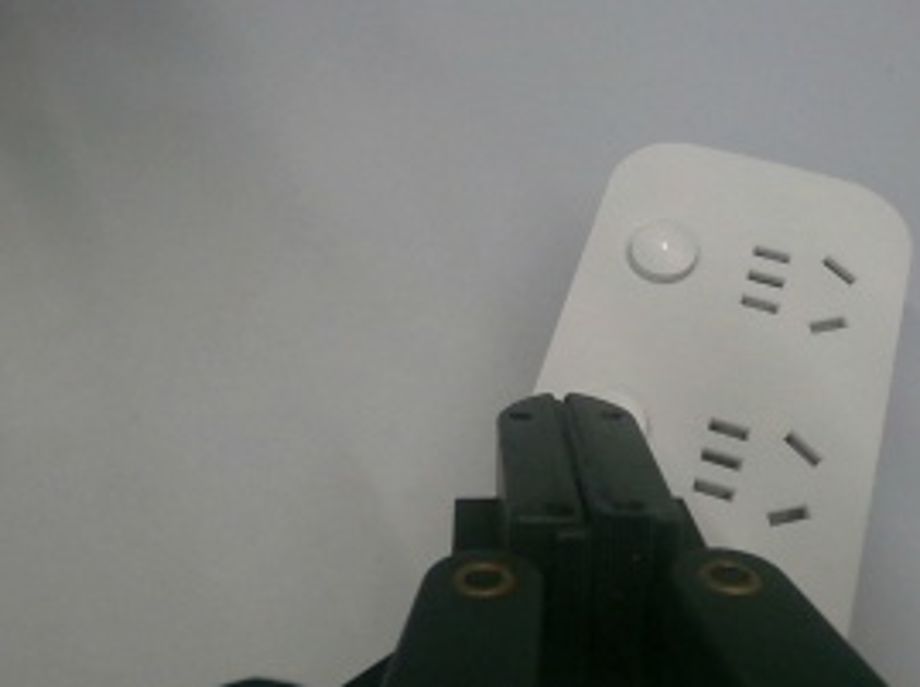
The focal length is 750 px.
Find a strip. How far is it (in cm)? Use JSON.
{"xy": [781, 343], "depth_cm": 15.2}
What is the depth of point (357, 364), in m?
0.190
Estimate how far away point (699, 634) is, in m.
0.062
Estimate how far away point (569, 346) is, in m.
0.154
